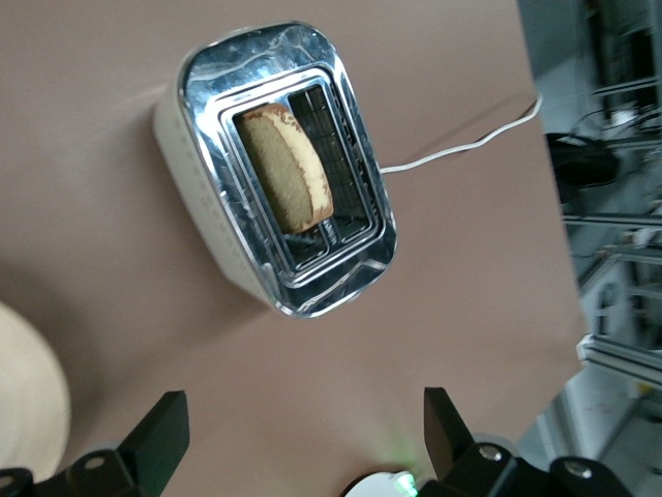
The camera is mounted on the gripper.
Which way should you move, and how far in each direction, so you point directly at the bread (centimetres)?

For the TCP to aim directly at the bread, the required in-plane correction is 2.3 centimeters to the left and 10.5 centimeters up.

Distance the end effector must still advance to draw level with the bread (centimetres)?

Projected onto the approach axis, the distance from the fingertips to the bread comes to 15.9 centimeters.

